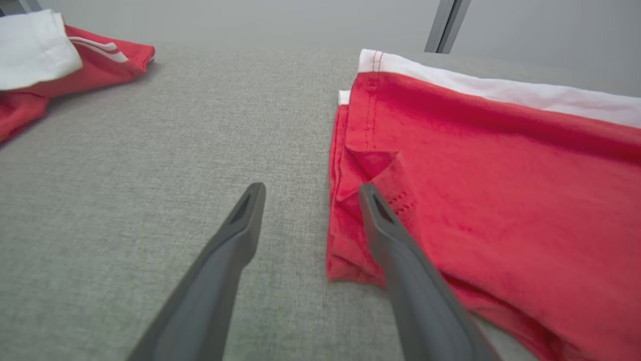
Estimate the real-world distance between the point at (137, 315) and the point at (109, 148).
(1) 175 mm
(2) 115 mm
2
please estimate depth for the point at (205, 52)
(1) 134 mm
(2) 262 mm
2
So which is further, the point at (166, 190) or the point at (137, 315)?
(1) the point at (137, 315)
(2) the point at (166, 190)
2
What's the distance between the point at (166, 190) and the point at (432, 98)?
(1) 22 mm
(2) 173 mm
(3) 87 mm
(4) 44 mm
2
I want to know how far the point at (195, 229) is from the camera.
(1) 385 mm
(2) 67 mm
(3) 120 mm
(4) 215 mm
3
